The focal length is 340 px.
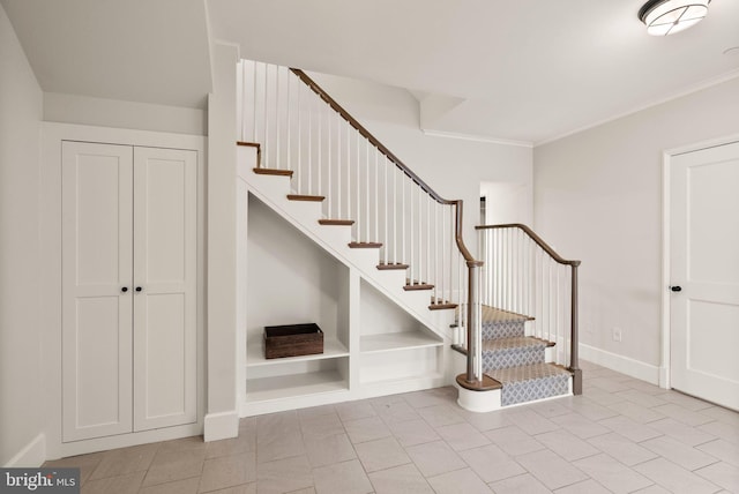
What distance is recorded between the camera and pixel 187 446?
2.34 meters

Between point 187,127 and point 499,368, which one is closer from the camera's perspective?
point 187,127

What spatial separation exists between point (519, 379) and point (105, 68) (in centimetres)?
377

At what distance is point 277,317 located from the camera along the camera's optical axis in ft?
11.2

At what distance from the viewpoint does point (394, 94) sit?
13.6 feet

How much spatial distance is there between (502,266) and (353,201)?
1.91 metres

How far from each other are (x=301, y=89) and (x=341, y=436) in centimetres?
331

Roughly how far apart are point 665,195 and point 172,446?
4686 mm

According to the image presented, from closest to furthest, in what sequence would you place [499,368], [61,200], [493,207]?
[61,200] → [499,368] → [493,207]

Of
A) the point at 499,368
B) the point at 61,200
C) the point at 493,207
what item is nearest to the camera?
the point at 61,200

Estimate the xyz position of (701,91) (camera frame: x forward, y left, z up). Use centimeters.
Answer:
(305, -295, 138)

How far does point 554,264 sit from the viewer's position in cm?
417

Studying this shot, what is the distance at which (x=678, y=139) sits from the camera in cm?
321

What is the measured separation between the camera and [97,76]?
6.93 ft

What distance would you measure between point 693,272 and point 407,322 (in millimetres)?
2706

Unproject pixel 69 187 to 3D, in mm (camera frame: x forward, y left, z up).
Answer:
(2211, 1928, 383)

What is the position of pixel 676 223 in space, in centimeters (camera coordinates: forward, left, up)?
(325, -290, 22)

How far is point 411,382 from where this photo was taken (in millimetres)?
3250

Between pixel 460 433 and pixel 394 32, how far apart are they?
113 inches

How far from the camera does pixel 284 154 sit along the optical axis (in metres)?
3.55

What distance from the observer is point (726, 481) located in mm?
1975

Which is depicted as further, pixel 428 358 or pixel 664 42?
pixel 428 358

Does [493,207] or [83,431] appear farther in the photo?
[493,207]
